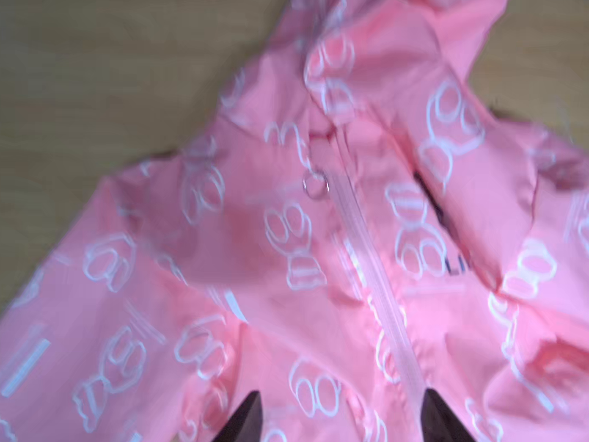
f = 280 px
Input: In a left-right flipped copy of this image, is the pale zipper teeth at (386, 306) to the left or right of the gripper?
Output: left
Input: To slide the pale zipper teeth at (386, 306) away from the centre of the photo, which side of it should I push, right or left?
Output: left
